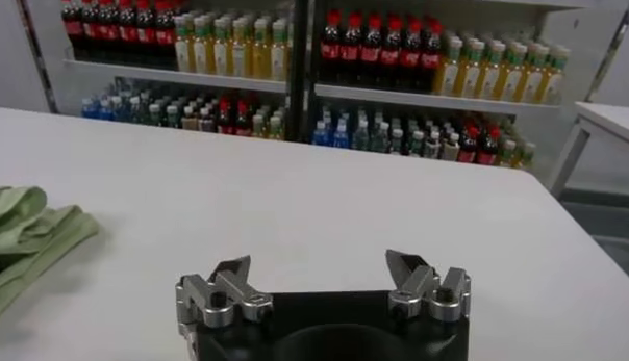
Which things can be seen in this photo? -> In view are a white table, a crumpled green cloth-like item, shelves of drink bottles, and a black gripper with silver metal jaws.
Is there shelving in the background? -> Yes, there is.
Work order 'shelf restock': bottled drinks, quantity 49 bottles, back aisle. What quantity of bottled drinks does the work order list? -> The work order lists 49 bottles.
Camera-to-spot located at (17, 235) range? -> 0.33 m
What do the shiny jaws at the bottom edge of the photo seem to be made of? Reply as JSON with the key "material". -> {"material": "metal"}
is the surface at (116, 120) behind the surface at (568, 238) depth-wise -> yes
